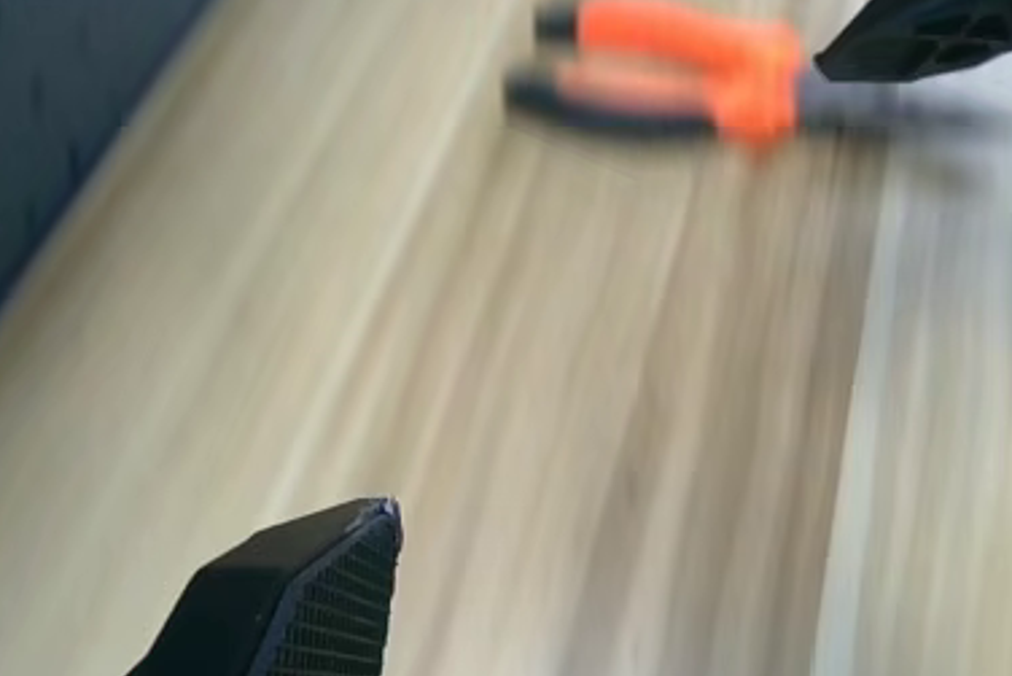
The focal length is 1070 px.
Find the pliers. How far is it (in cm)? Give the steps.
Pixel: (741, 84)
Edges: (574, 56), (978, 123)
Size in the image = √((978 - 574)² + (123 - 56)²) = 410 px
Actual size ≈ 13.4 cm
Depth = focal length × actual size / size in the image = 1070 × 13.4 / 410 = 35.0 cm
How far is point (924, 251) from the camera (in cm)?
31.4
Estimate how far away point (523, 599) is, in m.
0.254
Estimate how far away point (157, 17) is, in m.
0.330
